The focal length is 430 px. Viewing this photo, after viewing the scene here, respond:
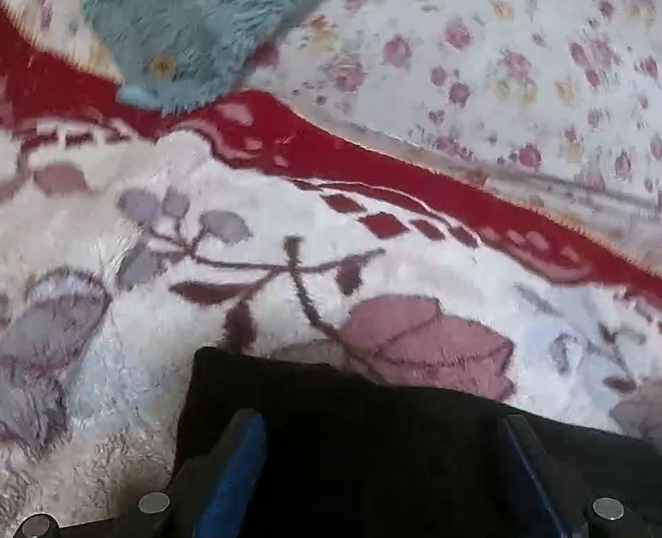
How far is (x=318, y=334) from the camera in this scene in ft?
0.596

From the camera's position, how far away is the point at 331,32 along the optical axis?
0.347 m

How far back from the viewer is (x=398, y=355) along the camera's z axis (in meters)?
0.184

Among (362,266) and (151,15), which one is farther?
(151,15)

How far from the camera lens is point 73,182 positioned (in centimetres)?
21.9

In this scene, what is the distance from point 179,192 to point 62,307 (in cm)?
10.1

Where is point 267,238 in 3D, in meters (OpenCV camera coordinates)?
(-0.032, -0.016, 0.219)

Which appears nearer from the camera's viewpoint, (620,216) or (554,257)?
(554,257)

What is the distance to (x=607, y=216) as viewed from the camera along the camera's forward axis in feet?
1.309

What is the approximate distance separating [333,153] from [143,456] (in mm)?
280

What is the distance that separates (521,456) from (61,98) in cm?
41.5

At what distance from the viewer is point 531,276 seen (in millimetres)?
282

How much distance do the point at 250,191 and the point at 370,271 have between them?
8.6 cm

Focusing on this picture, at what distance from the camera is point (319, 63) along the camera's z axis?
35.7 centimetres

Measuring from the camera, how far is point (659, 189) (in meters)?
0.381

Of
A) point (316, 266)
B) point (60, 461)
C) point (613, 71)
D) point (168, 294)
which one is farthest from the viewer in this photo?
point (613, 71)

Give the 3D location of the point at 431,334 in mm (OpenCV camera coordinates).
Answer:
(48, 31, 200)

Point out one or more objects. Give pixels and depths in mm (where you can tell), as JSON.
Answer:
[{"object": "flowered sheet", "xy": [596, 36], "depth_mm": 356}, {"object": "black pants", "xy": [386, 492]}, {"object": "fleecy floral blanket", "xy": [35, 282], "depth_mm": 141}]
